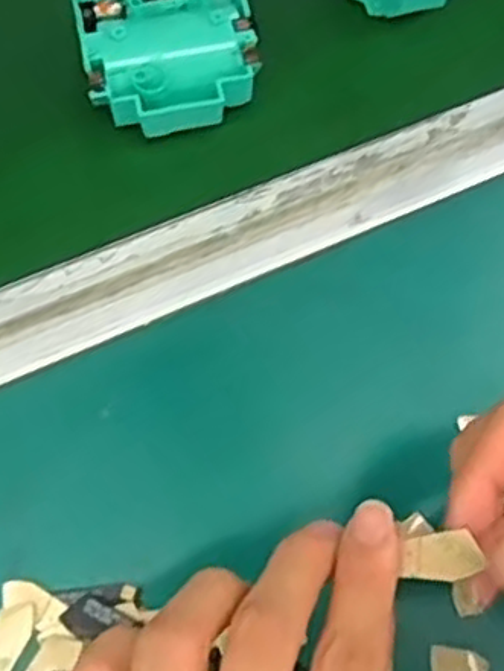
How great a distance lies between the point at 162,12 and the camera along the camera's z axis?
0.37 metres

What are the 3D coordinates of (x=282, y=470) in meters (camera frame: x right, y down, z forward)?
(0.016, 0.065, 0.452)

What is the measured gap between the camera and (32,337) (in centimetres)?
36.9

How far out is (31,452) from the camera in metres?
0.41

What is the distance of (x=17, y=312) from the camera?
0.37m

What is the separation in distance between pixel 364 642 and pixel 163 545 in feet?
0.69

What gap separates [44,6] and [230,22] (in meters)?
0.11

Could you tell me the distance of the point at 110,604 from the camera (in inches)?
13.47

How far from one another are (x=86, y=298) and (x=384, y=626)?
0.636ft

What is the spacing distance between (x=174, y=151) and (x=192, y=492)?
16.2 cm

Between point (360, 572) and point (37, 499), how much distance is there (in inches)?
8.04

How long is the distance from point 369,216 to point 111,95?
0.12 meters

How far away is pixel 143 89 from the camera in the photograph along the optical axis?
367mm

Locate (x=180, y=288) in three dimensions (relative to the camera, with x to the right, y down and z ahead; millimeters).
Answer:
(-30, -21, 378)

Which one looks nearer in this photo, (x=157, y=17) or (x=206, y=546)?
(x=157, y=17)

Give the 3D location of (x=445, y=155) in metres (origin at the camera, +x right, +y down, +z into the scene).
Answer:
(0.089, -0.082, 0.396)

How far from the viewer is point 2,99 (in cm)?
40.5

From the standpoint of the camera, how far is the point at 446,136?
39.8 centimetres

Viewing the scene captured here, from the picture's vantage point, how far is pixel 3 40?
0.41 meters

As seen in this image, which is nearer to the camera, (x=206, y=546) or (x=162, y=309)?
(x=162, y=309)
